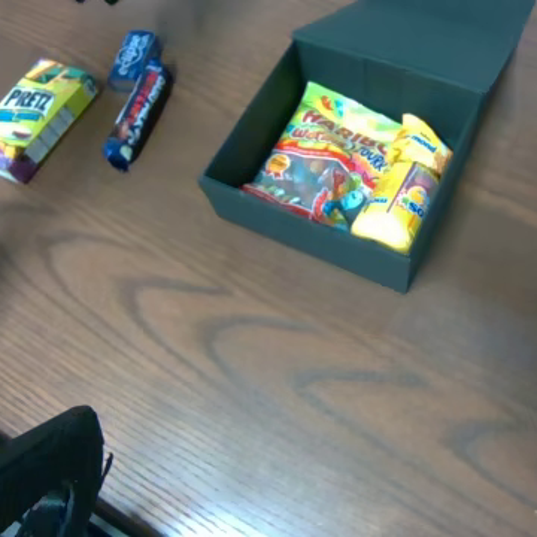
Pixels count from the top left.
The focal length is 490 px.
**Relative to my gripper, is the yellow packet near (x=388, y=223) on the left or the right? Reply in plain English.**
Right, I think.

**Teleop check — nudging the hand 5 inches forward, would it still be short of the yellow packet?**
yes

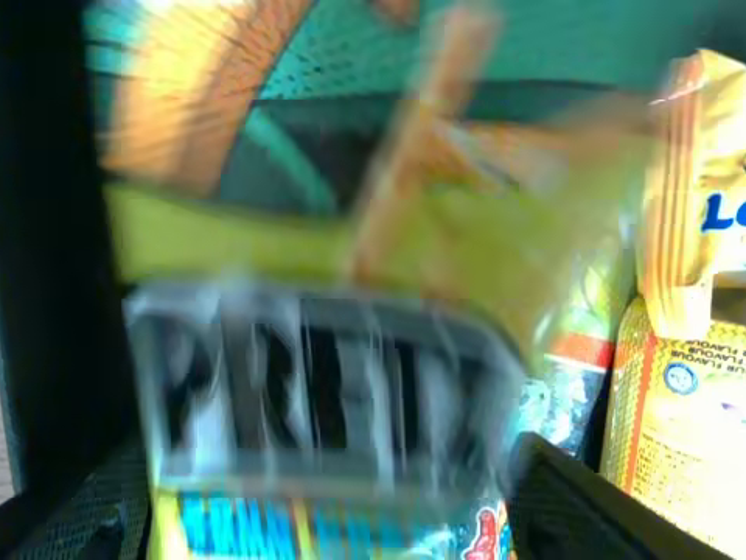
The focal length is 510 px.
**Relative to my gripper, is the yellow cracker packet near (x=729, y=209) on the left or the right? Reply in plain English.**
Right, I think.

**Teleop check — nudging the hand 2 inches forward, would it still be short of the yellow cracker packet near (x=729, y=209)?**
no

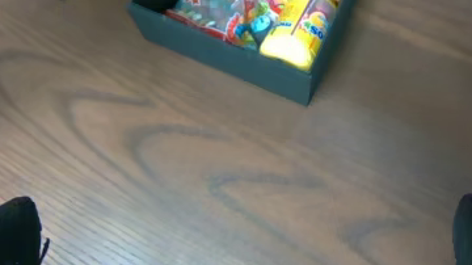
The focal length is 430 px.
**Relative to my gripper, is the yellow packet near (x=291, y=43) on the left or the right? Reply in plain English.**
Right, I think.

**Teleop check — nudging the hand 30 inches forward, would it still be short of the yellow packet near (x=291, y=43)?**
no

